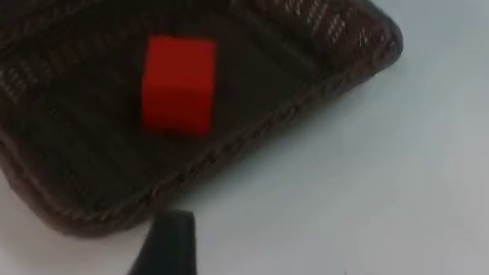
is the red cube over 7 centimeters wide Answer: no
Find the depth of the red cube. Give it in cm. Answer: The depth is 53.6 centimeters.
